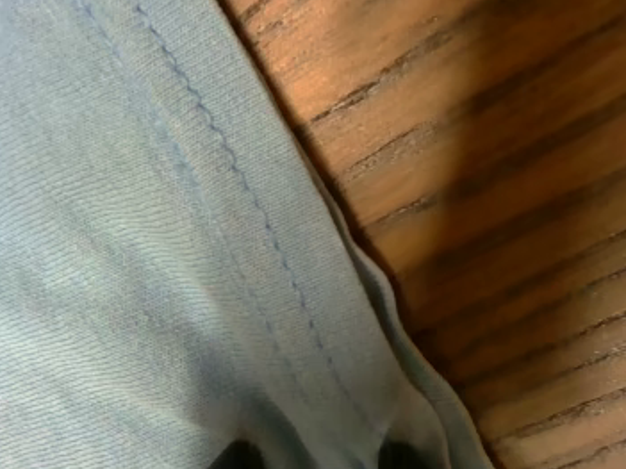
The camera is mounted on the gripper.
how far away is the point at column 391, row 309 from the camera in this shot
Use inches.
The depth is 3.4in.
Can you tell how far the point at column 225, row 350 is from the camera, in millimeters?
About 94mm from the camera.
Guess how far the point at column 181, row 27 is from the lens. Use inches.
Close to 3.2in.
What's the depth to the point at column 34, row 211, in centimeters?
9.4cm or so.
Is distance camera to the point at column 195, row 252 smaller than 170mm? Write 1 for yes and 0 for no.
1
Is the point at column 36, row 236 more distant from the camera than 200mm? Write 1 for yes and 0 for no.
0
